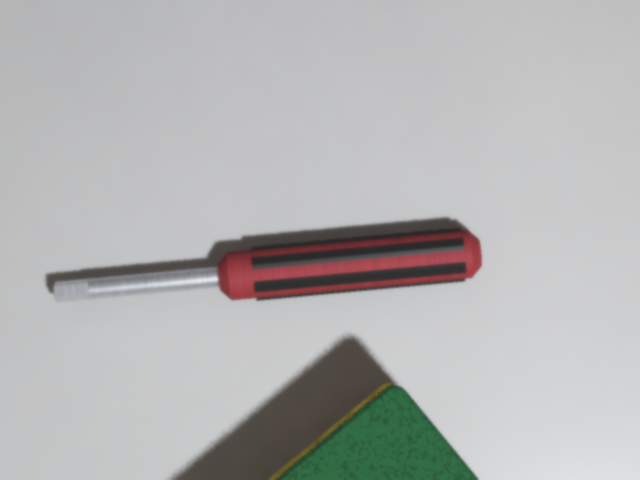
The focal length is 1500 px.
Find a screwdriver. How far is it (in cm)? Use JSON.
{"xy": [308, 268], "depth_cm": 41.9}
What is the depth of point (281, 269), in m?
0.419
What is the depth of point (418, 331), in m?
0.432
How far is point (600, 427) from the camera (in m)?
0.429
